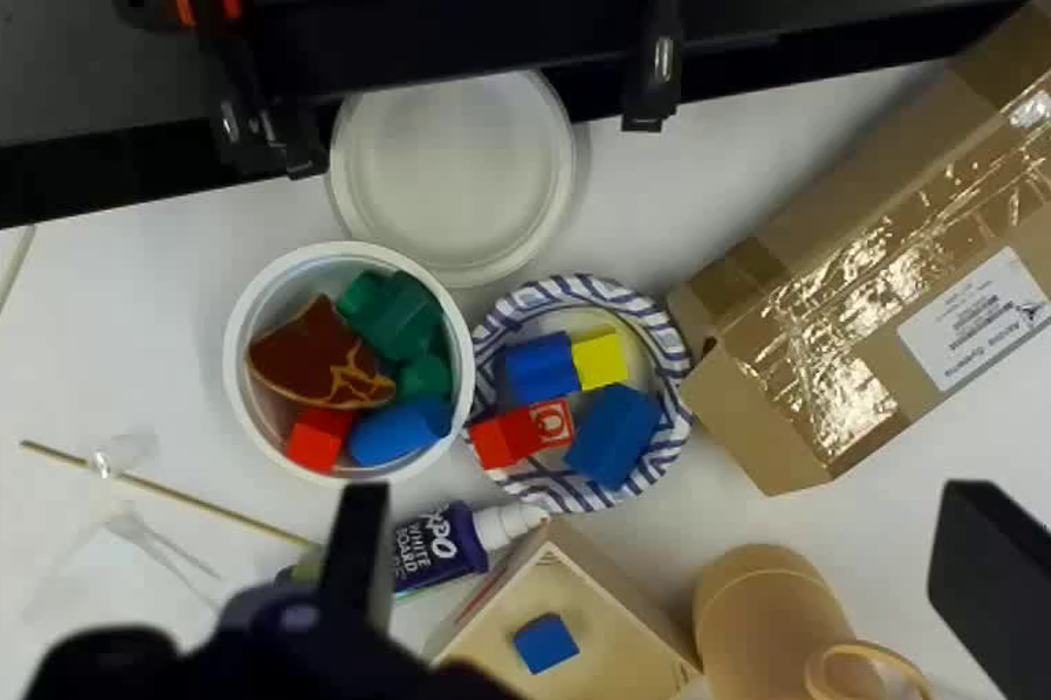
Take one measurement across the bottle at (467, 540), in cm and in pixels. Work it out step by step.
Actual size ≈ 4.8 cm
Edges: (456, 501), (477, 574)
Apparent size = √((477 − 456)² + (574 − 501)²) = 76 px
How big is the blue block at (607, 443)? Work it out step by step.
Actual size ≈ 6.1 cm
Edges: (590, 478), (634, 390)
Apparent size = √((634 − 590)² + (478 − 390)²) = 98 px
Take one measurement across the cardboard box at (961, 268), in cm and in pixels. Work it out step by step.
Actual size ≈ 14.8 cm
Edges: (863, 139), (1019, 344)
Apparent size = √((1019 − 863)² + (344 − 139)²) = 258 px
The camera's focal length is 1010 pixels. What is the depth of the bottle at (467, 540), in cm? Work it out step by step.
Distance from the camera = focal length × actual size / apparent size = 1010 × 4.8 / 76 = 63.8 cm
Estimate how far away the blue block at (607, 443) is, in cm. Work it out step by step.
Distance from the camera = focal length × actual size / apparent size = 1010 × 6.1 / 98 = 62.9 cm
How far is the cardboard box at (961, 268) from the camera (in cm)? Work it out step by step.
Distance from the camera = focal length × actual size / apparent size = 1010 × 14.8 / 258 = 57.9 cm
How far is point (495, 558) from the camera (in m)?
0.674
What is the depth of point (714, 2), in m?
0.501
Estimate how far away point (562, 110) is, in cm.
60.4
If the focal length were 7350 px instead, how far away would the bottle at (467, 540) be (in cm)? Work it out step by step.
Distance from the camera = focal length × actual size / apparent size = 7350 × 4.8 / 76 = 464.2 cm
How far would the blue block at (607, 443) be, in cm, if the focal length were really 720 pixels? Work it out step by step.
Distance from the camera = focal length × actual size / apparent size = 720 × 6.1 / 98 = 44.8 cm
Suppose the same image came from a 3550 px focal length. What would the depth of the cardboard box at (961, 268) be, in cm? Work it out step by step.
Distance from the camera = focal length × actual size / apparent size = 3550 × 14.8 / 258 = 203.6 cm
